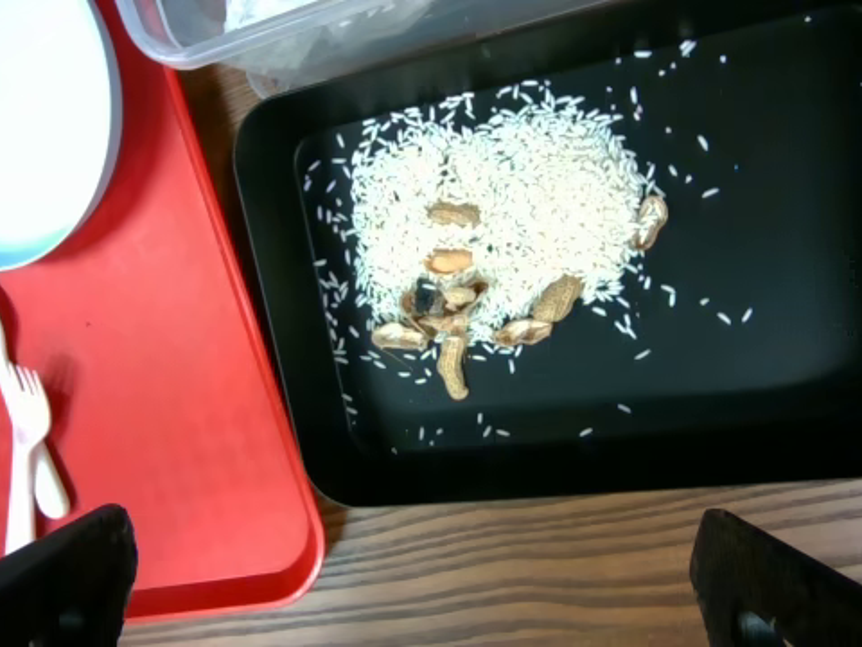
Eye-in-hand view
**Let me know the depth of the black tray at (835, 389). A rough figure will do. Use a full sentence.**
The range from the camera to the black tray is 0.25 metres.

**Would a move to the left bring the gripper in line with the white fork at (26, 396)?**
Yes.

**Approach-axis distance from fingertips to the white fork at (26, 396), please. A rough figure will do. Use a full sentence.**
The forward distance from the fingertips along the gripper's axis to the white fork at (26, 396) is 0.22 metres.

**Lateral shift needed to align the end effector with the black tray? A rough figure will do. Use a full sentence.**
Compared with the fingertips, the black tray sits off to the side by 0.18 metres to the right.

